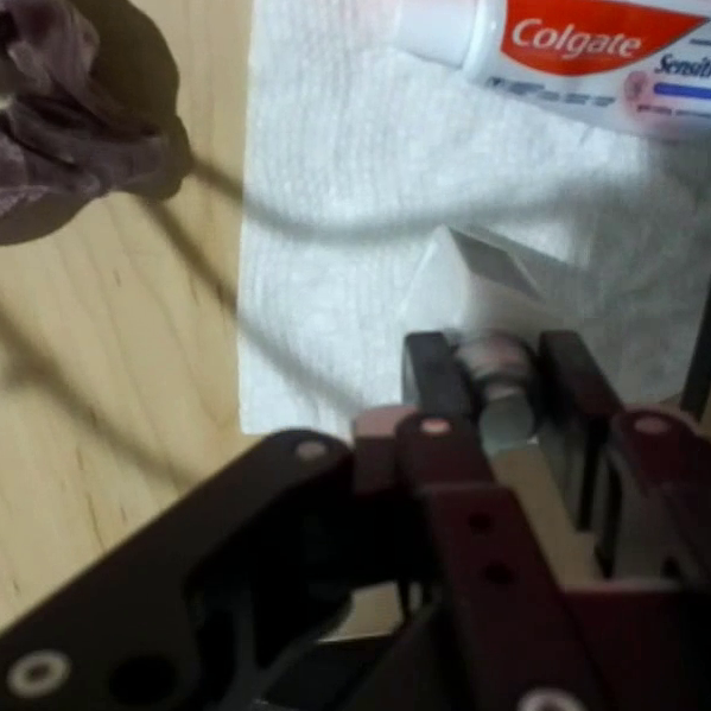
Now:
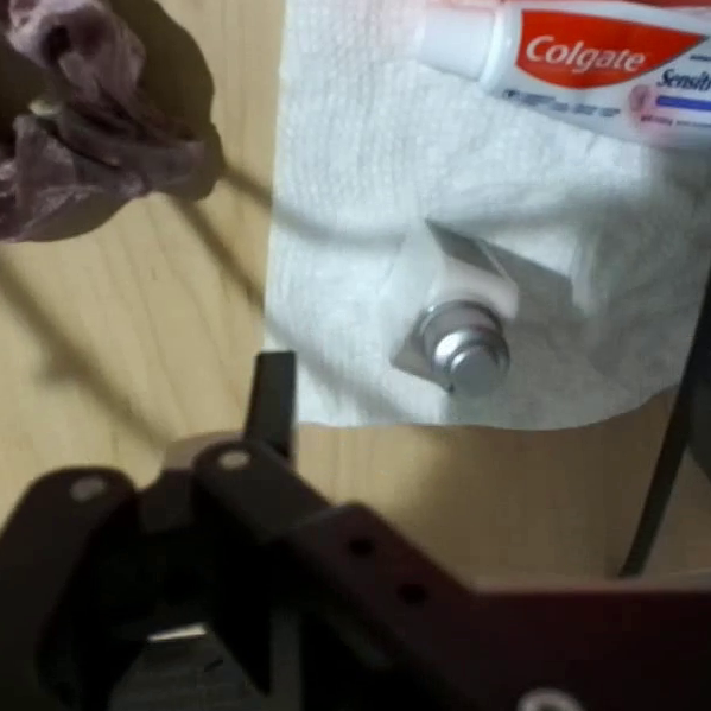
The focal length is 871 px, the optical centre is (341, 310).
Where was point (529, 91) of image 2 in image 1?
[516, 79]
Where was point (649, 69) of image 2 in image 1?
[646, 54]
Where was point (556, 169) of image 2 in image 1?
[546, 163]
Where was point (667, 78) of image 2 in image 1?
[666, 64]
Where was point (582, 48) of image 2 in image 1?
[572, 31]
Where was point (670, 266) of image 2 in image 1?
[669, 266]
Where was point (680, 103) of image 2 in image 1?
[680, 91]
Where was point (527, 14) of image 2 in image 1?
out of view
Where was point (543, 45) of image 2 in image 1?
[530, 29]
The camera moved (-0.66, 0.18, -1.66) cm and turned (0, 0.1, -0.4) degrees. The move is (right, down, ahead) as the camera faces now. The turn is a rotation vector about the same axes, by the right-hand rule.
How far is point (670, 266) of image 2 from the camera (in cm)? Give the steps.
Same point in image 1: (669, 266)
Lens distortion: small
Without the rotation = (669, 266) rotated by (0, -0.1, 0.4) degrees = (668, 268)
Parallax in x = 668 − 670 = -2 px, too small to triangulate
Depth by eye ≈ 26.2 cm
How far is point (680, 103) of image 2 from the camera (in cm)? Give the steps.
Same point in image 1: (680, 91)
Lens distortion: small
Without the rotation = (680, 91) rotated by (0, -0.1, 0.4) degrees = (680, 94)
Parallax in y = 94 − 103 = -9 px, too small to triangulate
Depth by eye ≈ 24.3 cm
